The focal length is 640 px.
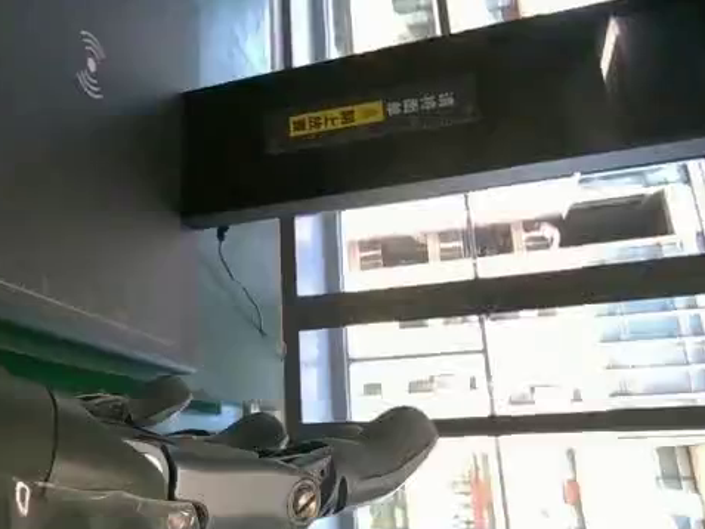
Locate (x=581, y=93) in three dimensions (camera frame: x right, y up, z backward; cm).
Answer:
(19.0, 14.5, -56.9)

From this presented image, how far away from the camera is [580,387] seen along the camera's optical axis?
2.886 m

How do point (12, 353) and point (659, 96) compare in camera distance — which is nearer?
point (12, 353)

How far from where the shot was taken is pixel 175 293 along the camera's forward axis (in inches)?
23.74

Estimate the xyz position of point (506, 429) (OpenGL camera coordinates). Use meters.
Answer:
(0.663, -0.728, -2.939)

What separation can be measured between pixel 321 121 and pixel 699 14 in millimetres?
326

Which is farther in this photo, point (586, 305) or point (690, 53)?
point (586, 305)

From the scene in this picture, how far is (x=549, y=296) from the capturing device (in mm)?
2952

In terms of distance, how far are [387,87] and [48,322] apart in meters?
0.375

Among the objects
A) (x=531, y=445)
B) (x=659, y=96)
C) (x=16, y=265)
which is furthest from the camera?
(x=531, y=445)

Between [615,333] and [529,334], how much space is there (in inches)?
13.67

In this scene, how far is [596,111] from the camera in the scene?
0.565 meters

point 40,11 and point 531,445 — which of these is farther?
point 531,445

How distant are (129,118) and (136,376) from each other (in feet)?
0.753

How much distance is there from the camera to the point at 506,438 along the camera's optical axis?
2.936 meters

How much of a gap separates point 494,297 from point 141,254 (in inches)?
103.49

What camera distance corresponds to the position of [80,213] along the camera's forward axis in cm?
45.2

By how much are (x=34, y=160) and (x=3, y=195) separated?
1.78 inches

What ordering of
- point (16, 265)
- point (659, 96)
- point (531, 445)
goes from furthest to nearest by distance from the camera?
1. point (531, 445)
2. point (659, 96)
3. point (16, 265)

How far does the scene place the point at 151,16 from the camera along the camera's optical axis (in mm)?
635

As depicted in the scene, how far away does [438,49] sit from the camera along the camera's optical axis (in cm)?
60.9

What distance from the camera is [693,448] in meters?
2.658

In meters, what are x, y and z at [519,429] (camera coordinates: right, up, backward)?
(0.715, -0.721, -2.917)
